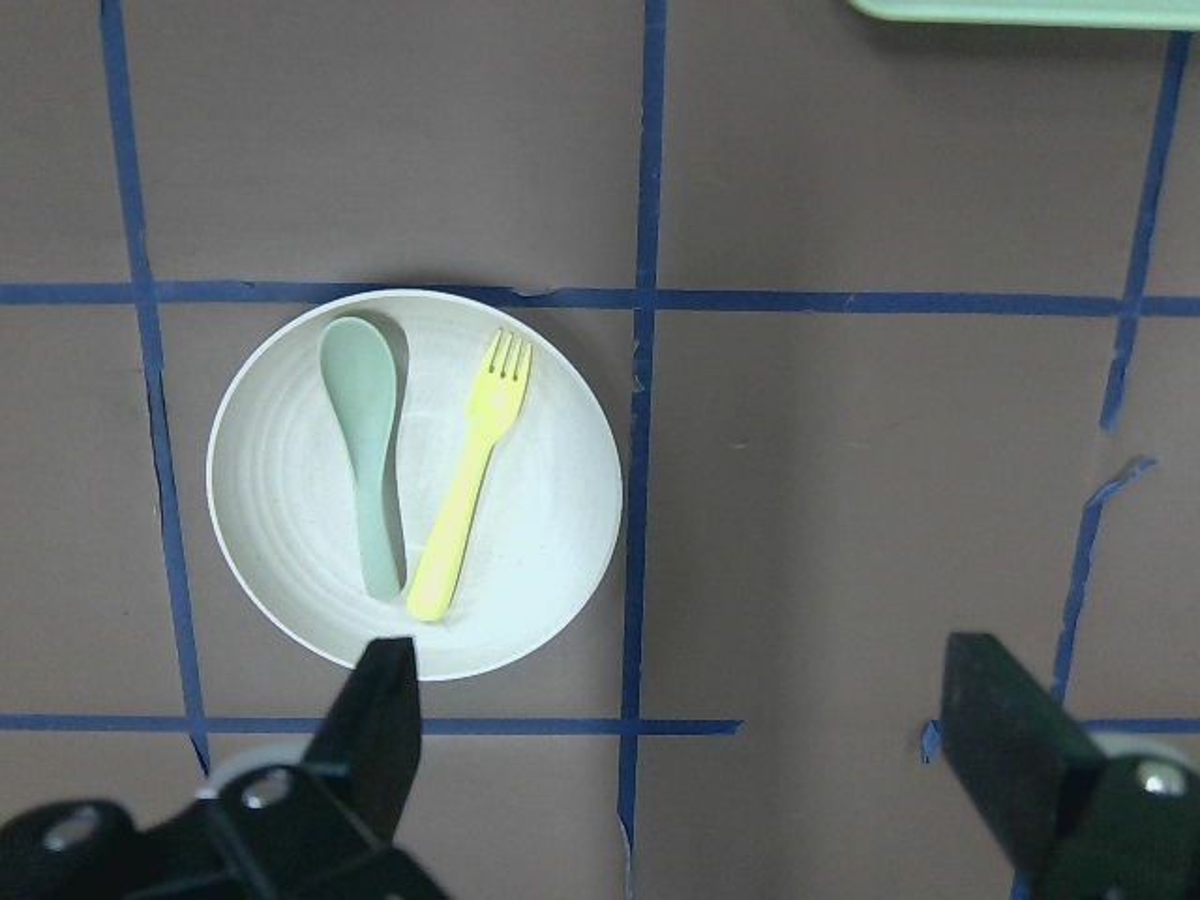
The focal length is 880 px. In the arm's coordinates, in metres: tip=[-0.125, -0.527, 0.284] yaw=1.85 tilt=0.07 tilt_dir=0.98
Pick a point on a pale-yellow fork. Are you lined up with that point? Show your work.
Pale-yellow fork: at (469, 482)
Where the gripper would land: (626, 379)
Error right in the image ≈ -0.080 m
Error up in the image ≈ -0.050 m
Image right, in the arm's axes = (cos(yaw), sin(yaw)) = (cos(1.85), sin(1.85)) = (-0.276, 0.961)
Image up, in the arm's axes = (-sin(yaw), cos(yaw)) = (-0.961, -0.276)
Move = error right × image right + error up × image up = -0.080 × (-0.276, 0.961) + (-0.050) × (-0.961, -0.276) = (0.070, -0.063) m
New position = tip + move = (-0.125, -0.527) + (0.070, -0.063) = (-0.055, -0.590) m
Length of the move = √(0.070² + (-0.063)²) = 0.094 m
Lined up (within 0.02 m)? 0.094 ≥ 0.02, so no
